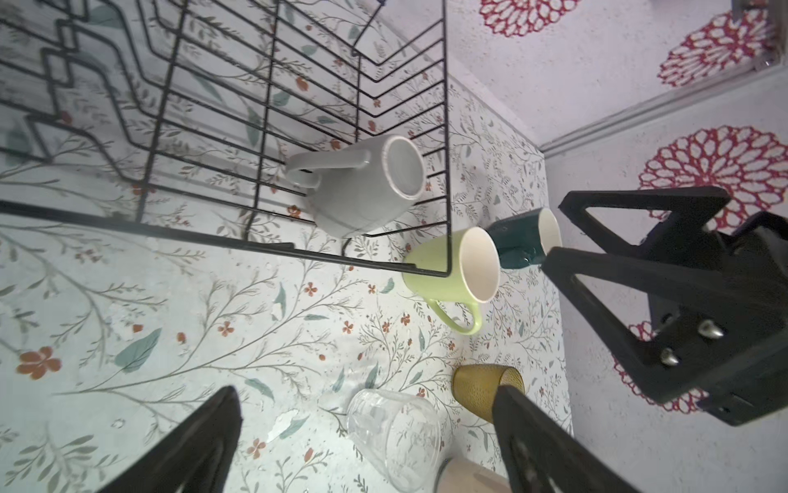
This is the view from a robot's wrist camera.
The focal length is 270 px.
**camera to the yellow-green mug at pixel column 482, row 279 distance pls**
34.7 cm.

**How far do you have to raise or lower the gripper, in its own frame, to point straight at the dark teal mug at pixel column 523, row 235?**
Down: 9.4 cm.

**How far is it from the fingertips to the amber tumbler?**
33.7 cm.

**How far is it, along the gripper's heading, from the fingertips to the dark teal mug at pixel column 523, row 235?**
32.7 cm.

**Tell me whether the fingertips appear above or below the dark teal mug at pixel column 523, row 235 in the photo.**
Below.

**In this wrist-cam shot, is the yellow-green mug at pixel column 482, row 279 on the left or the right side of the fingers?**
Right.

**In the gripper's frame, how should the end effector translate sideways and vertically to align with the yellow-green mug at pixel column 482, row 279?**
Right: 14.5 cm and down: 10.6 cm.

